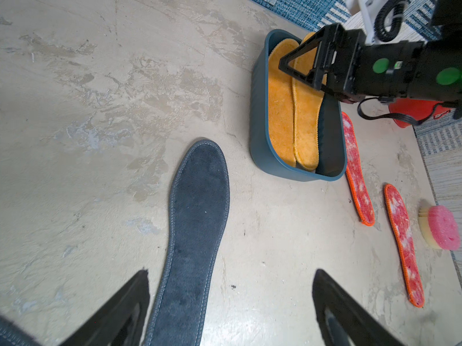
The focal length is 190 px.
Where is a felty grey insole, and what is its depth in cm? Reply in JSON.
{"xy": [199, 192], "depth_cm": 26.1}
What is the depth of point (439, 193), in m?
0.581
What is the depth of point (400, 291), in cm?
39.4
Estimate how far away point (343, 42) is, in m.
0.241
